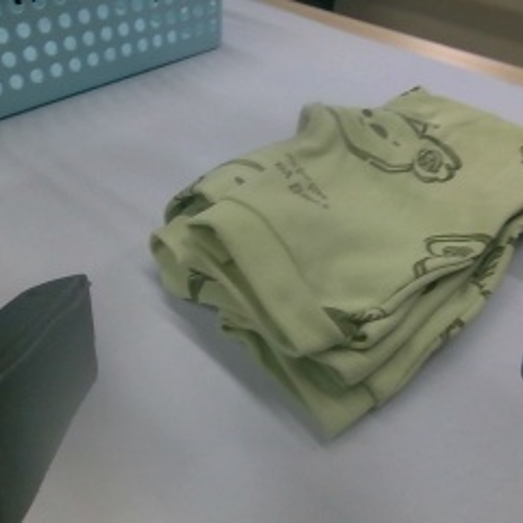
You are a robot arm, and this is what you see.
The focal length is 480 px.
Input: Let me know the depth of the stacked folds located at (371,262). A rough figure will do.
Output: 0.19 meters.
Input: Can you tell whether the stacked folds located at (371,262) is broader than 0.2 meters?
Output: No.
